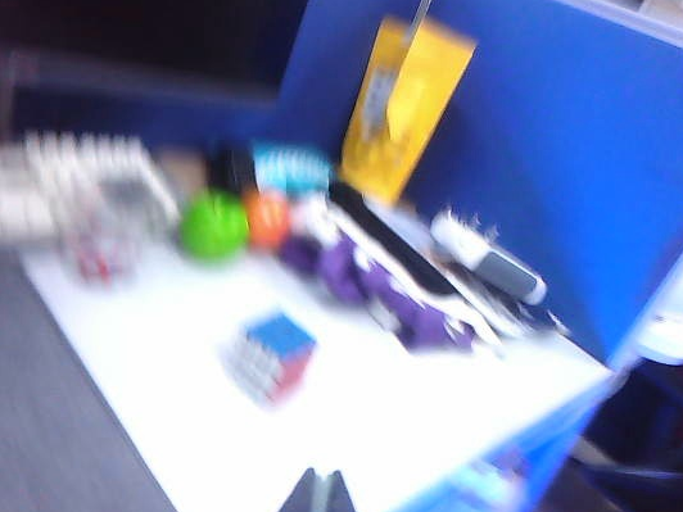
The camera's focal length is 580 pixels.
The estimated depth of the spot at (546, 94) from the camera is 878 millimeters.
From the viewpoint of this photo, the spot at (319, 386) is 594 millimeters away.
Comparing how far the spot at (248, 347) and the spot at (568, 13) are from the camera, the farther is the spot at (568, 13).
In camera coordinates, the spot at (22, 348) has a depth of 484 millimeters.
The 3D distance between the spot at (242, 462) and the spot at (248, 347) comes to 102 millimeters.
Looking at the spot at (398, 72) and the spot at (242, 462), what sits nearer the lens is the spot at (242, 462).
